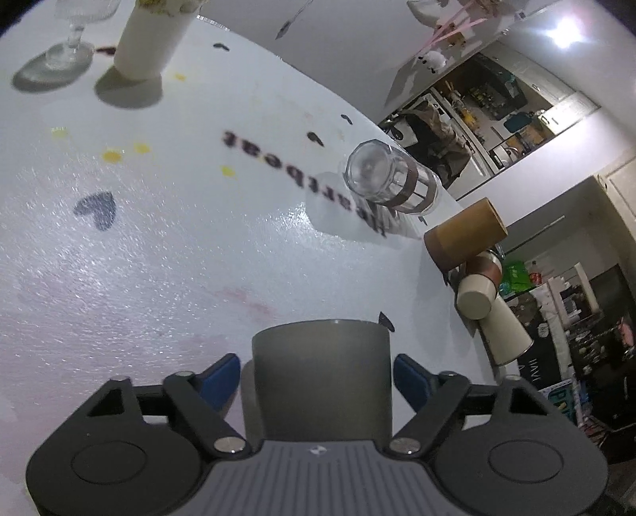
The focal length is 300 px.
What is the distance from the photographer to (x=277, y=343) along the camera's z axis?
119 mm

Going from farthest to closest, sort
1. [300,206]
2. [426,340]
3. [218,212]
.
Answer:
[426,340]
[300,206]
[218,212]

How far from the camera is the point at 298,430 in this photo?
0.109 metres

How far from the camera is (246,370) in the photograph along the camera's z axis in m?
0.163

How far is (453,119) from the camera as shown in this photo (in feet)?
7.051

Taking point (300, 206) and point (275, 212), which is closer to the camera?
point (275, 212)

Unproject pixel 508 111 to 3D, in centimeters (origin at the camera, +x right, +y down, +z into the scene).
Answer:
(190.0, -177.1, 207.6)

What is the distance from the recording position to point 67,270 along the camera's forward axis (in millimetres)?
113

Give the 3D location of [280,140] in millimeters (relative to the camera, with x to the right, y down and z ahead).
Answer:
(-39, -161, 289)

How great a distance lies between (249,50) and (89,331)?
48.1 cm

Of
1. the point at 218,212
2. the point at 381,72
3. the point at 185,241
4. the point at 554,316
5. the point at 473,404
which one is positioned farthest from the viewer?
the point at 554,316

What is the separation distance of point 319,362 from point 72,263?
136 mm

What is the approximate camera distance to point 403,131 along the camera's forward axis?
1.097m

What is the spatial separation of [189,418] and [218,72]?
0.372 m

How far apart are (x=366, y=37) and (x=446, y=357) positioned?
108.6 centimetres

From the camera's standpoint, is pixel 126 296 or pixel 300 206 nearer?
pixel 126 296

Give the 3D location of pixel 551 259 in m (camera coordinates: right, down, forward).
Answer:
(1.711, -0.223, 1.660)

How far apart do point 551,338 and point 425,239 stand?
1363 mm

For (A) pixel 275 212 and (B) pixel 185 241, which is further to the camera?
(A) pixel 275 212

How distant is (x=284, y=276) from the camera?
0.214 m

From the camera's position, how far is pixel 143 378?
0.403 feet

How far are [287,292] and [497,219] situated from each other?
317 millimetres

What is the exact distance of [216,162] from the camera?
0.704 ft
